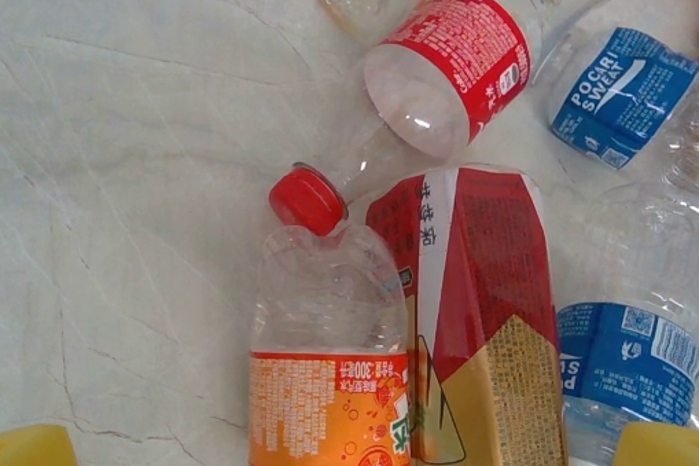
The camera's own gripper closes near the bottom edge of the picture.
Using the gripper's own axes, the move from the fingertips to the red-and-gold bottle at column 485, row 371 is 5 centimeters to the right, 5 centimeters down and 8 centimeters forward.
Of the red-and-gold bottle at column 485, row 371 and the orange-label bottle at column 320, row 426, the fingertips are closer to the orange-label bottle.
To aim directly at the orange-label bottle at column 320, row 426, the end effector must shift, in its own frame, down.
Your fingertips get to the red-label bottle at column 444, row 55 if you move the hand 4 centimeters to the right, 5 centimeters up and 17 centimeters forward.
